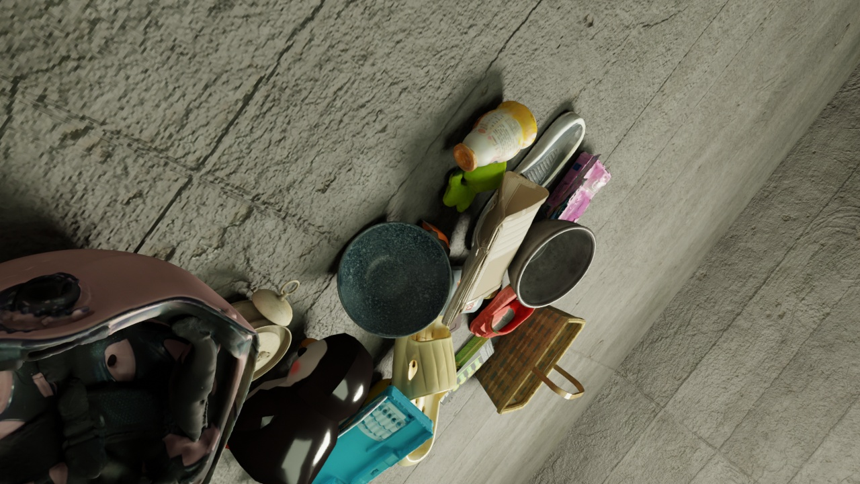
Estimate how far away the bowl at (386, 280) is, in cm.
74.3
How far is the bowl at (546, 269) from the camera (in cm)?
91.1
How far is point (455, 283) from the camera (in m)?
0.926
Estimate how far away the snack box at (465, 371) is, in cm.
119.5
